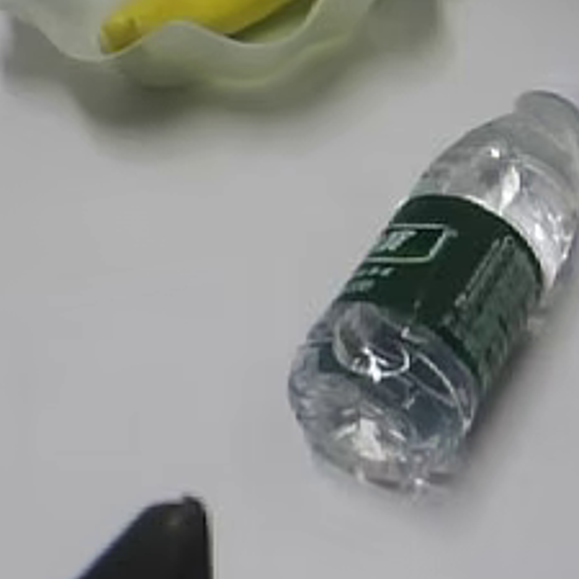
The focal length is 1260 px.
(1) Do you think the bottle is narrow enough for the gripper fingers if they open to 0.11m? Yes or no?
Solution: yes
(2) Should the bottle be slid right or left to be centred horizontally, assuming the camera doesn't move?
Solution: left
